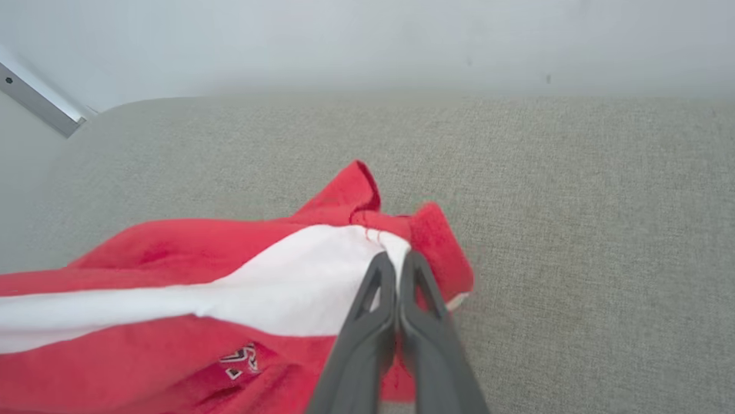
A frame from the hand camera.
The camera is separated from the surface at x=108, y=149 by forty-four centimetres.
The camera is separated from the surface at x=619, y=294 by seventeen centimetres.
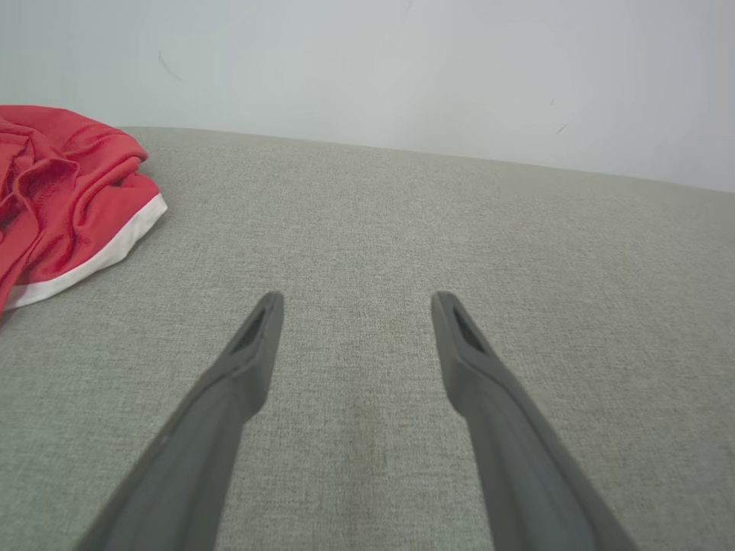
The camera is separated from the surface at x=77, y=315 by eighteen centimetres.
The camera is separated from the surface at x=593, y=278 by twenty-five centimetres.
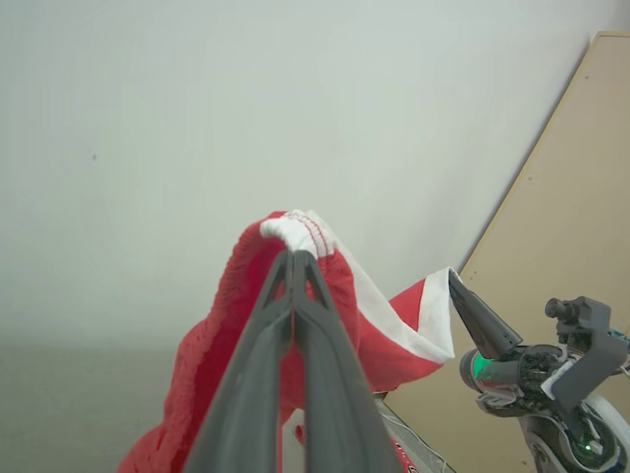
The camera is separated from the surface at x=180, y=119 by fifty-one centimetres.
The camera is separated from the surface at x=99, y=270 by fifty-two centimetres.
